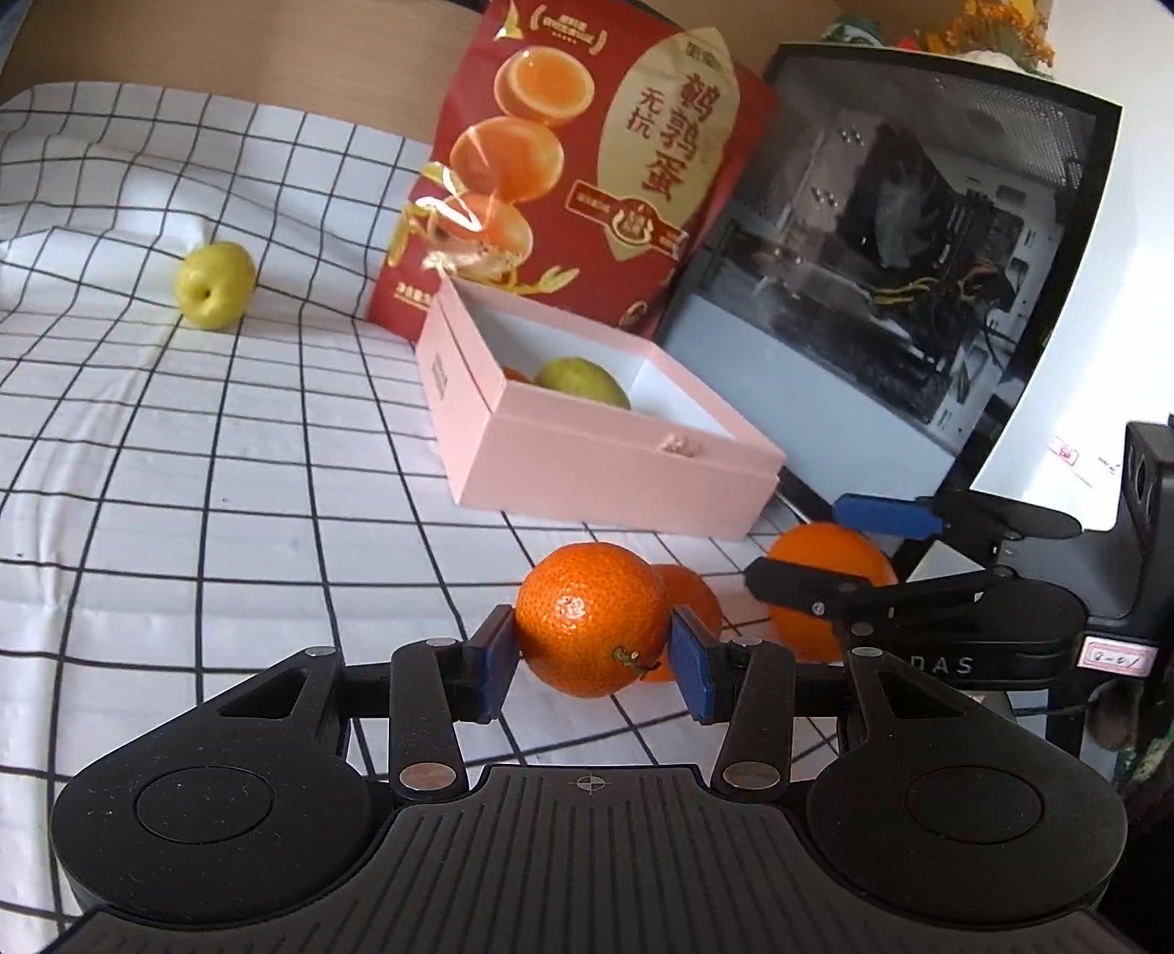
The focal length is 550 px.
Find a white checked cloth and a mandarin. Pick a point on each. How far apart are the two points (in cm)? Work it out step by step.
White checked cloth: pixel (184, 470), depth ≈ 18.8 cm
Mandarin: pixel (588, 621), depth ≈ 12.4 cm
Difference in the image plane ≈ 17.6 cm
Depth difference = 18.8 − 12.4 = 6.4 cm
Straight-line distance = √(difference in the image plane² + depth difference²) = √(17.6² + 6.4²) = 18.7 cm
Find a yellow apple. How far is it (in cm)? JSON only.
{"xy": [215, 285], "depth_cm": 27.5}
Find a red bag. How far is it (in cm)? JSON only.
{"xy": [588, 169], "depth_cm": 38.2}
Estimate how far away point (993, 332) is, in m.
0.30
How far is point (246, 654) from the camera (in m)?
0.14
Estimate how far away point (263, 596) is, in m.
0.16
